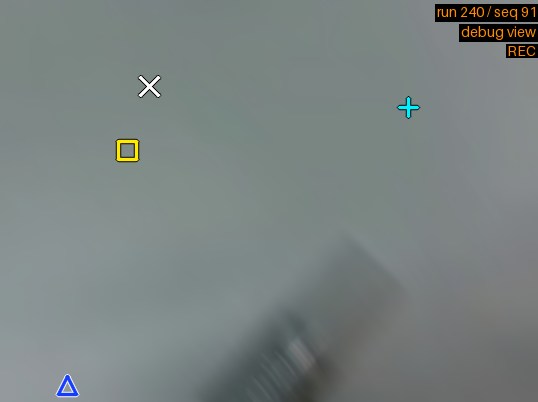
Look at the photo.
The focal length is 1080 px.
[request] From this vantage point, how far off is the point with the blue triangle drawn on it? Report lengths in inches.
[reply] ~8 inches
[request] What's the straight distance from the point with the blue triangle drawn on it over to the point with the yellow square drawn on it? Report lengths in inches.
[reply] ~2 inches
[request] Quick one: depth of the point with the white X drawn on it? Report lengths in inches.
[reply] ~8 inches
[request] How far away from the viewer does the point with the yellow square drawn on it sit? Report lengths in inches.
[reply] ~8 inches
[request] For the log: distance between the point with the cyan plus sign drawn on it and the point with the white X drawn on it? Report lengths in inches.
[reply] ~2 inches
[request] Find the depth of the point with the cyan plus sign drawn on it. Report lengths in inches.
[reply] ~8 inches
